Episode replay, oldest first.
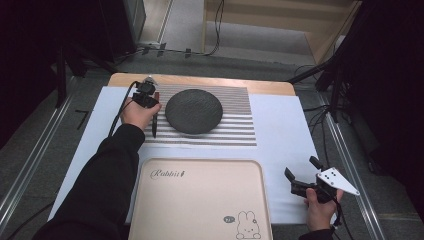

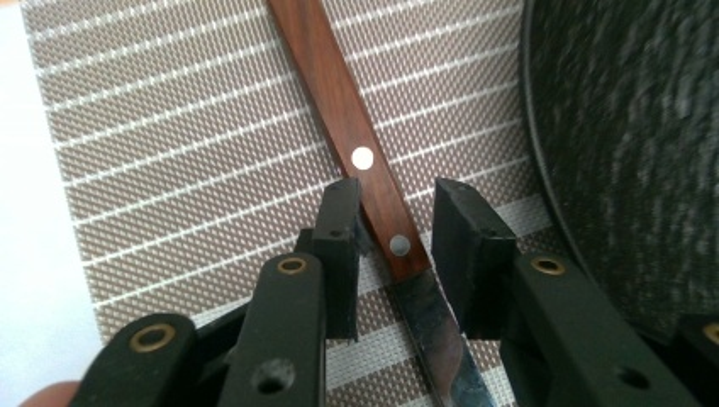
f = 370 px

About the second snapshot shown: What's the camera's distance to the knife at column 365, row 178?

10.7cm or so.

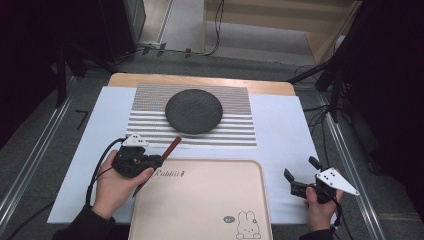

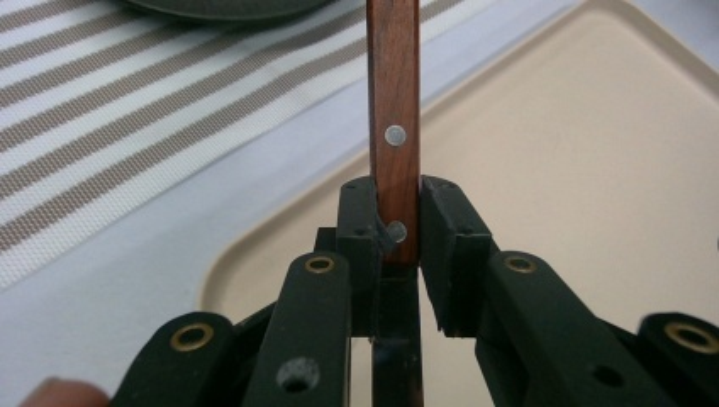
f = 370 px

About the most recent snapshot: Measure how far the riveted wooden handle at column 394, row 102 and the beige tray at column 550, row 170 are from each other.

I get 16.7cm.

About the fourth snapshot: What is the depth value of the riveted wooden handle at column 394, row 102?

About 9.4cm from the camera.

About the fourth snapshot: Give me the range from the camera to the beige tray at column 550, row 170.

It's 22.2cm away.

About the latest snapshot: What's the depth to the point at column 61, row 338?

The depth is 14.5cm.

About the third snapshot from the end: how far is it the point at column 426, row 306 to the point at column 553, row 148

About 5.6cm, straight-line.

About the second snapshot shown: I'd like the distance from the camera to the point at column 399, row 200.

Its depth is about 10.7cm.

